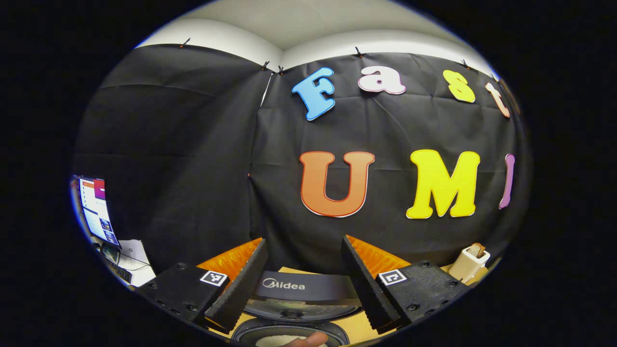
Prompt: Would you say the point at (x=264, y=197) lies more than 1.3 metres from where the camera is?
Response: no

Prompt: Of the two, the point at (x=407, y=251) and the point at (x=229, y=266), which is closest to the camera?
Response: point at (x=229, y=266)

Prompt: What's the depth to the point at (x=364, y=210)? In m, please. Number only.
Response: 0.521

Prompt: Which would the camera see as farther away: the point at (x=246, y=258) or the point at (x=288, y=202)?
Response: point at (x=288, y=202)

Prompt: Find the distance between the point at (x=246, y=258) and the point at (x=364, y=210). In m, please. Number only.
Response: 0.502

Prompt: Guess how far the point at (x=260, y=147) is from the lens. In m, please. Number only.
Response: 0.723

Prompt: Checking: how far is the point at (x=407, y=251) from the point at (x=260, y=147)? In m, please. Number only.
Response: 0.847

